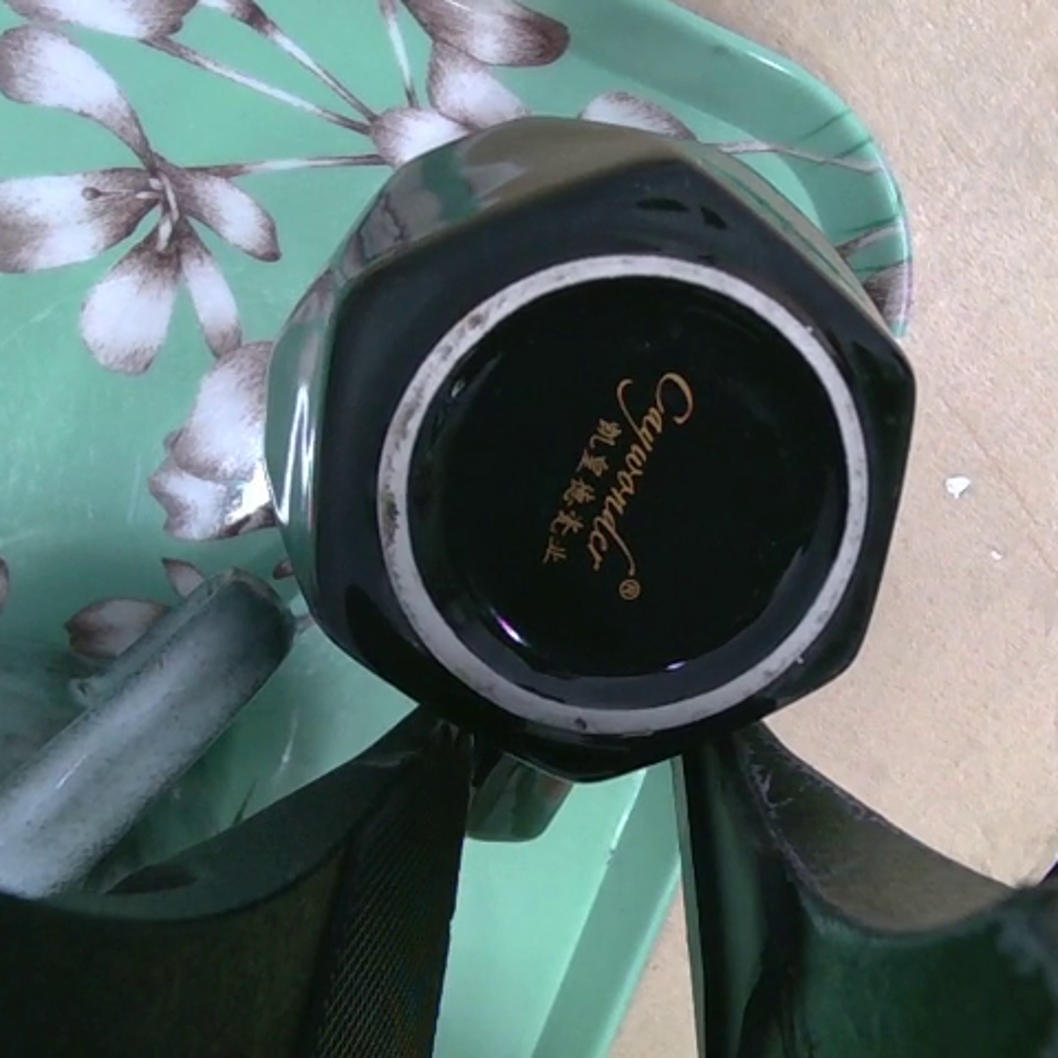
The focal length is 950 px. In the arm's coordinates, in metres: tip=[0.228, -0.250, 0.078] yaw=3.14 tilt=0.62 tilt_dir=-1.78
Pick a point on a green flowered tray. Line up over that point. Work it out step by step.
Green flowered tray: pixel (38, 188)
Spot straight below the gripper: (560, 584)
Offset right in the picture: about -0.094 m
Offset up in the picture: about 0.080 m
Picture right, in the arm's axes = (cos(yaw), sin(yaw)) = (cos(3.14), sin(3.14)) = (-1.000, 0.002)
Picture up, in the arm's axes = (-sin(yaw), cos(yaw)) = (-0.002, -1.000)
Move = offset right * picture right + offset up * picture up = -0.094 * (-1.000, 0.002) + 0.080 * (-0.002, -1.000) = (0.094, -0.080) m
New position = tip + move = (0.228, -0.250) + (0.094, -0.080) = (0.322, -0.330) m
Distance to move = sqrt(0.094^2 + (-0.080)^2) = 0.123 m
Already lined up (within 0.02 m)? 0.123 >= 0.02, so no
